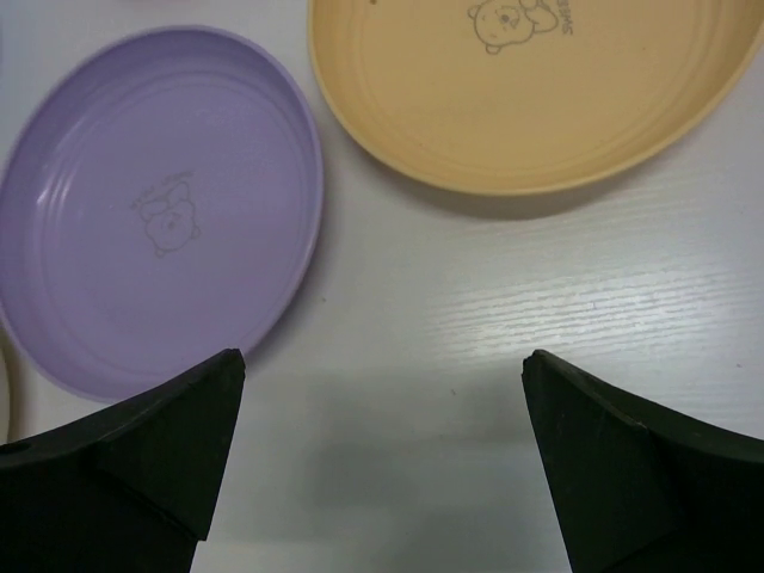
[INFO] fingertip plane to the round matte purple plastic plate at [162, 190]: 13.5 centimetres
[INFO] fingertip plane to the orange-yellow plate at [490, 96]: 13.5 centimetres
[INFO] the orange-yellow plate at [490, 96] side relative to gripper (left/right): Right
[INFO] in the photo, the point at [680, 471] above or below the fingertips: Below
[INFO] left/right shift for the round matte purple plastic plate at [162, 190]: 12.4 centimetres to the left
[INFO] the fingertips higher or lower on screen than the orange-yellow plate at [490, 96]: Lower
